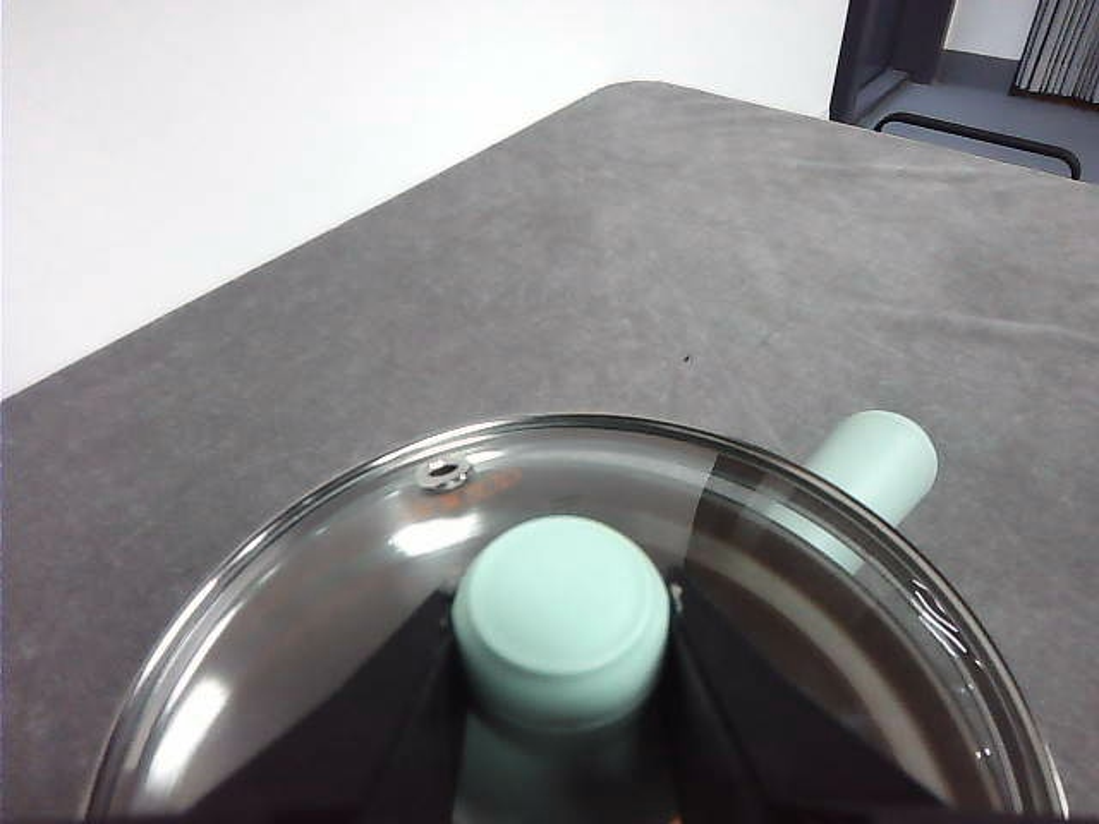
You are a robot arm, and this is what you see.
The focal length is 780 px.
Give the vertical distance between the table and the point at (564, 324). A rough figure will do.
Approx. 0mm.

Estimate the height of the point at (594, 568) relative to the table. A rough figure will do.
Approx. 191mm.

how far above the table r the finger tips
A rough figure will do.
Approx. 177mm.

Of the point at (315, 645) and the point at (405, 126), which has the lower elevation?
The point at (405, 126).

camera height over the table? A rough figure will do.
Approx. 282mm.

